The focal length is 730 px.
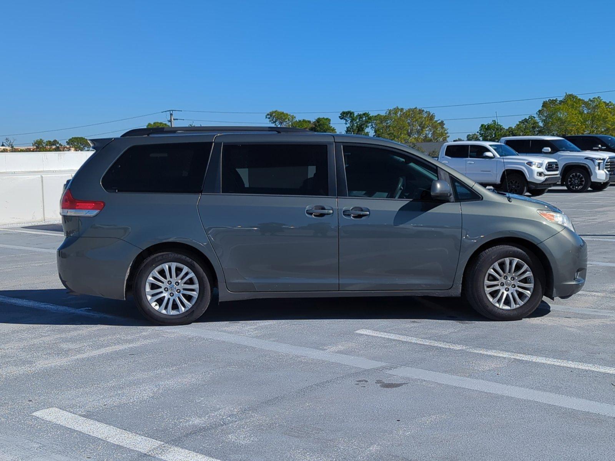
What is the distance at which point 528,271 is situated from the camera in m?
6.97

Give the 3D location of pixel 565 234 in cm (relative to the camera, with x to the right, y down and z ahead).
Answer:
(247, 4, 703)

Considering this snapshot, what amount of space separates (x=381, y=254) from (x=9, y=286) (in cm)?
515

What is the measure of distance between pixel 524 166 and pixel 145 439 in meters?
21.3

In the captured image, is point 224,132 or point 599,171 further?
point 599,171

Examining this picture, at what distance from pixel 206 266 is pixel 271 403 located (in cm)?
249

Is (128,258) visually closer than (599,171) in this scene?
Yes

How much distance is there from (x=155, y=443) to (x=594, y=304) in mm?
5353

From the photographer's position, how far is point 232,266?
6.88 metres

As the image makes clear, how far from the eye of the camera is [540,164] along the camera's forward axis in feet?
77.7

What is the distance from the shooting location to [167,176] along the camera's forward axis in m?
7.03

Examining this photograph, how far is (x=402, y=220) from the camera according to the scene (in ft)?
22.5

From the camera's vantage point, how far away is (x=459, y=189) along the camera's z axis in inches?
277

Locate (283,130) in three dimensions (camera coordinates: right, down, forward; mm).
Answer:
(-238, -1010, 7391)

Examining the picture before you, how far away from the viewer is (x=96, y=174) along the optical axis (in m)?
7.00

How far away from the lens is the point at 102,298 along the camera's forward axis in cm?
841

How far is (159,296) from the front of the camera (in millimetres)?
6906

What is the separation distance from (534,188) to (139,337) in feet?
64.2

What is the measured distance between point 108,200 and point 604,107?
8123 cm

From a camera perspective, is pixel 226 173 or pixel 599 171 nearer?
pixel 226 173

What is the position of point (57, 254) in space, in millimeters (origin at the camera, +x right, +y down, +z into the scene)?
(-2389, 226, 7000)
